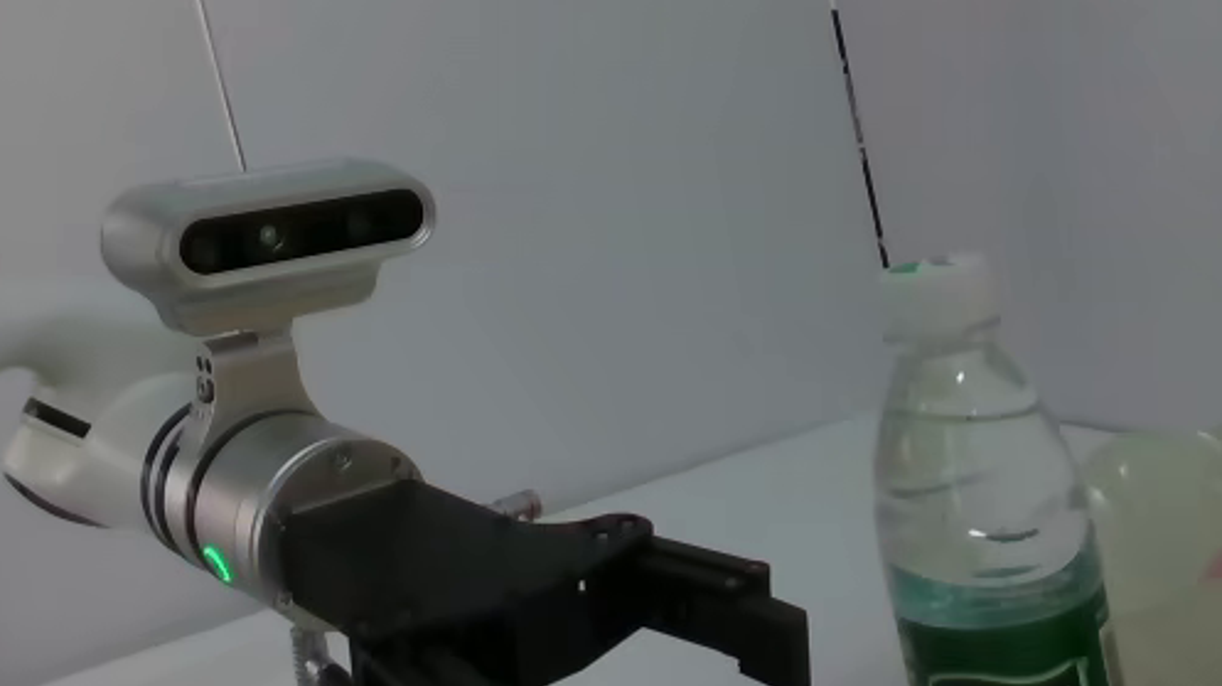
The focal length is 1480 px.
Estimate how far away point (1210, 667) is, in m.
0.483
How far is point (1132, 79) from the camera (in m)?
0.767
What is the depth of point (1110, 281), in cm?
82.4
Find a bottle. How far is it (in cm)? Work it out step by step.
Pixel: (982, 507)
Edges: (887, 585), (1095, 544)
Apparent size = √((1095 - 887)² + (585 - 544)²) = 212 px
Actual size ≈ 5.9 cm
Depth = focal length · actual size / apparent size = 1480 · 5.9 / 212 = 41.2 cm
